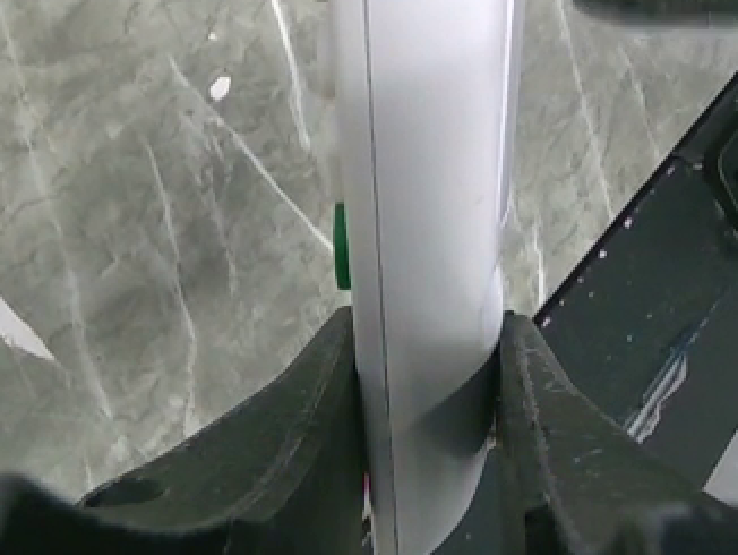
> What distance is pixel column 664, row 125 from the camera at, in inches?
14.8 inches
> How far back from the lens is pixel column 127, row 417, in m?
0.252 meters
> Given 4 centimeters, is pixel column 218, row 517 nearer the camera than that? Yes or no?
no
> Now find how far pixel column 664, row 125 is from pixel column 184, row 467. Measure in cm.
33.8 centimeters
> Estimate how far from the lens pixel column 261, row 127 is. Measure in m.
0.274 meters
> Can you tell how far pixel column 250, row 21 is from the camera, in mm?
273 millimeters
